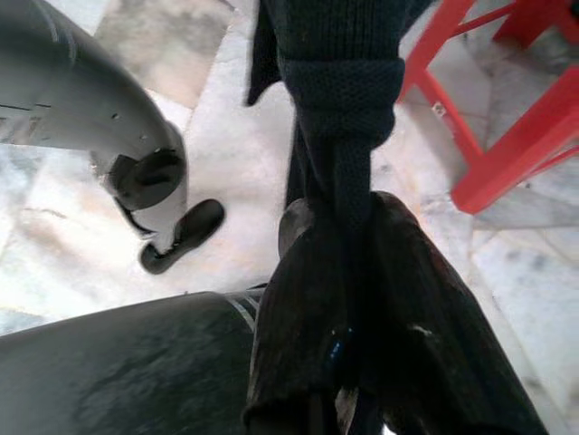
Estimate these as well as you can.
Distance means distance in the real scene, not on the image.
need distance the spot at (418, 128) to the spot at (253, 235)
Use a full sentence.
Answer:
The 3D distance between the spot at (418, 128) and the spot at (253, 235) comes to 39.2 cm.
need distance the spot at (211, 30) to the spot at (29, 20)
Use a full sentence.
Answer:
The 3D distance between the spot at (211, 30) and the spot at (29, 20) comes to 68.7 cm.
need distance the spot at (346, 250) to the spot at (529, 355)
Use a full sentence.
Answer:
The 3D distance between the spot at (346, 250) and the spot at (529, 355) comes to 73.3 cm.
